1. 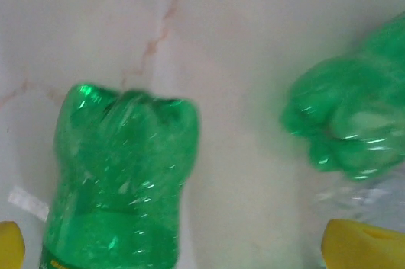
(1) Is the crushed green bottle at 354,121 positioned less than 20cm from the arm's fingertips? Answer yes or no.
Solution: yes
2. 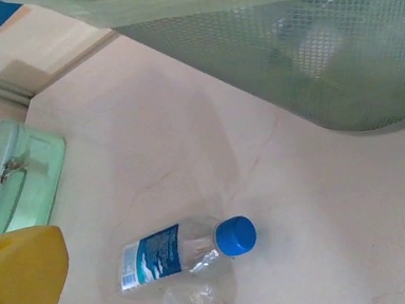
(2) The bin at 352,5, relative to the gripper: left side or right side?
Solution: right
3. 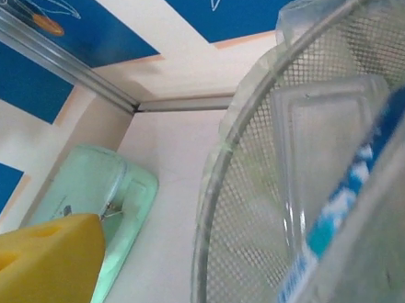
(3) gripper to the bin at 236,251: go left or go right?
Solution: left
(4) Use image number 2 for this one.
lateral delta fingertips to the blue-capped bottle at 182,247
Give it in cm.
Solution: left by 7.3cm
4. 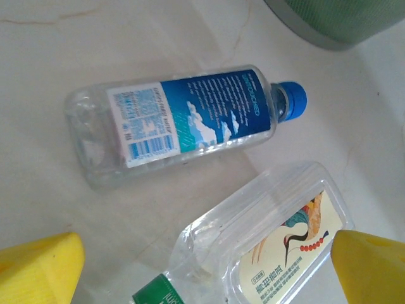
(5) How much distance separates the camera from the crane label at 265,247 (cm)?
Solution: 12.8cm
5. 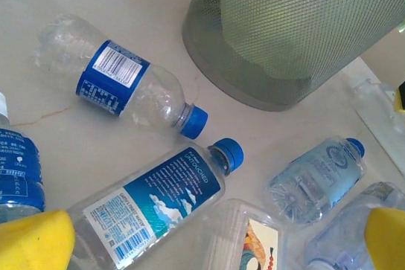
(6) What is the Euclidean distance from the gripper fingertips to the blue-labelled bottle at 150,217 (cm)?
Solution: 10.4cm
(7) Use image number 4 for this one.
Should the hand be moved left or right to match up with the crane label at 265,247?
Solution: right
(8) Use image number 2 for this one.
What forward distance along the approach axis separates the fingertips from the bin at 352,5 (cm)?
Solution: 12.0cm
